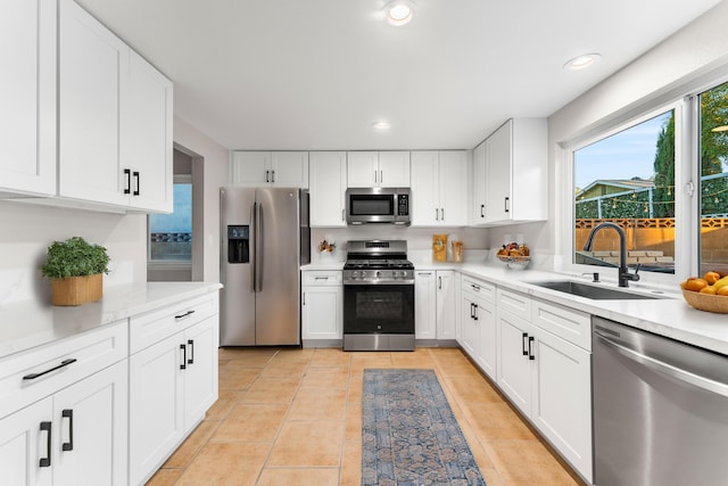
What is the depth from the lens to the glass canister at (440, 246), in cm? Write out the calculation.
Opposite edges: (440, 233), (439, 262)
Actual size across the line of sight ≈ 37.3 cm
Size in pixels = sqrt((440 - 439)^2 + (262 - 233)^2) = 29 px
Focal length ≈ 340 px
Distance = focal length * actual size / size in pixels = 340 * 37.3 / 29 = 437.3 cm
